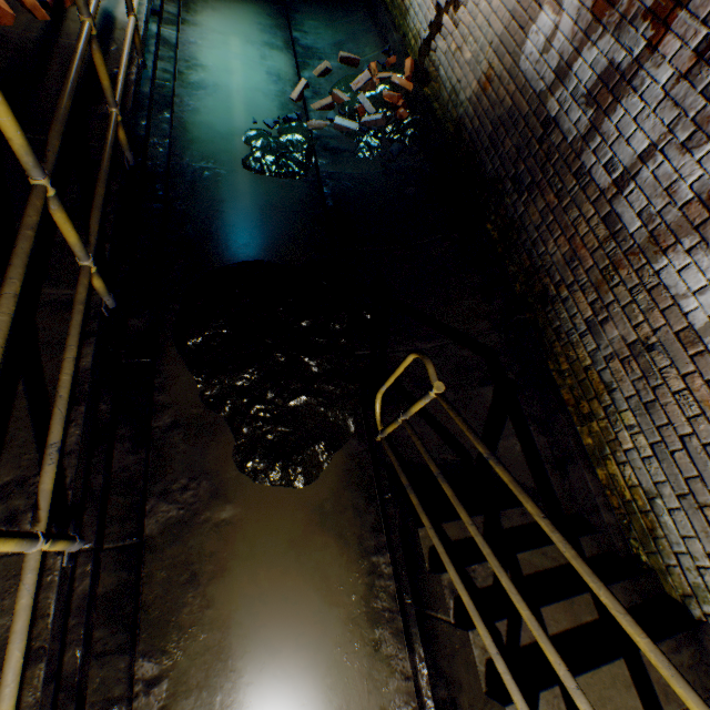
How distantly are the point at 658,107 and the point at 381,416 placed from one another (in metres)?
2.68

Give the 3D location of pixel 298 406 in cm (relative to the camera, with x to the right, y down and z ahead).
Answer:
(-47, 43, 295)

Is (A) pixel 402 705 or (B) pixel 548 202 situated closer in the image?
(A) pixel 402 705

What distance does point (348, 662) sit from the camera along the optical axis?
2.31m

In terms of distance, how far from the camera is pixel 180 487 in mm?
2516

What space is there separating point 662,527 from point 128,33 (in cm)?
508

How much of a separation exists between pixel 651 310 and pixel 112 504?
3.63 metres

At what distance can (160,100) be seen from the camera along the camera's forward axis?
4.14 meters

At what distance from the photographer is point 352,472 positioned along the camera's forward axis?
9.45 ft

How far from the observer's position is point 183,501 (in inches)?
97.7

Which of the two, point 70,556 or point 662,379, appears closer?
point 70,556

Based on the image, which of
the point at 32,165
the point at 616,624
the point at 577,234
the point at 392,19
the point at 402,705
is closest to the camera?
the point at 32,165

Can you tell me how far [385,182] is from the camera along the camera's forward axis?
4375 mm

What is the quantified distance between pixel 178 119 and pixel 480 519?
5.29 metres

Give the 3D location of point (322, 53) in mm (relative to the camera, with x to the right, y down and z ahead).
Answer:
(-516, -4749, 5598)

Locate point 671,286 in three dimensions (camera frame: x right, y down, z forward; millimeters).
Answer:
(1896, -408, 2125)

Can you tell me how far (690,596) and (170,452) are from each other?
345cm

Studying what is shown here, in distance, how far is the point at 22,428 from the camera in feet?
5.25

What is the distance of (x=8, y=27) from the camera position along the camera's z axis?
2779mm

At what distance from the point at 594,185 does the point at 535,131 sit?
859 millimetres

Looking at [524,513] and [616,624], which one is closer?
[616,624]

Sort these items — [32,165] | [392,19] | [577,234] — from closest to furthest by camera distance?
1. [32,165]
2. [577,234]
3. [392,19]

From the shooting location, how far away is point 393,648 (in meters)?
2.41
